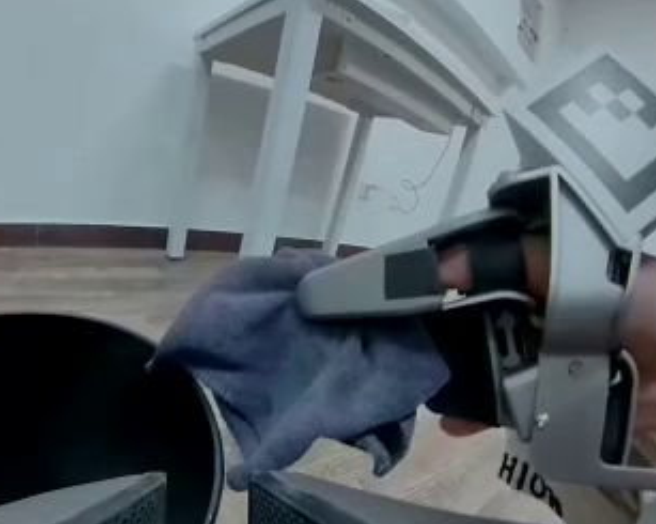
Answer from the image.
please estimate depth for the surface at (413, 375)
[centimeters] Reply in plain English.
The distance from the camera to the surface at (413, 375) is 14.5 centimetres.

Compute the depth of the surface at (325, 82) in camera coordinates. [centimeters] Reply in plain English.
In this image, the depth of the surface at (325, 82) is roughly 85.3 centimetres.

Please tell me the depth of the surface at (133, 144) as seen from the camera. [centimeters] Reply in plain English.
The range from the camera to the surface at (133, 144) is 93.8 centimetres.

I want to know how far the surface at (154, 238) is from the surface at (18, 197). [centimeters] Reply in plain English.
Taking depth into account, the surface at (154, 238) and the surface at (18, 197) are 50.7 centimetres apart.

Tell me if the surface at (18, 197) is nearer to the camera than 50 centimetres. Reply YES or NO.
NO

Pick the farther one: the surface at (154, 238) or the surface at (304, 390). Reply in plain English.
In terms of distance to the camera, between the surface at (154, 238) and the surface at (304, 390) the larger belongs to the surface at (154, 238).

